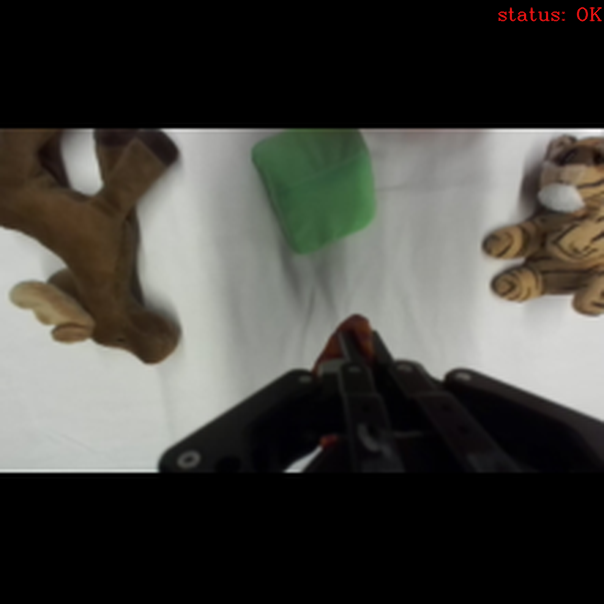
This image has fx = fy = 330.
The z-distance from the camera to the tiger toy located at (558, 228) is 10.4 inches.
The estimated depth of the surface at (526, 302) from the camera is 12.7 inches.
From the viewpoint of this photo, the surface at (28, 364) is 12.6 inches away.
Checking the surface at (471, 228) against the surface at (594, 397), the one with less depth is the surface at (471, 228).
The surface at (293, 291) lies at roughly 12.2 inches from the camera.
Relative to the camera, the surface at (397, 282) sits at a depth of 12.3 inches.
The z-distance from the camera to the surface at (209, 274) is 11.9 inches.
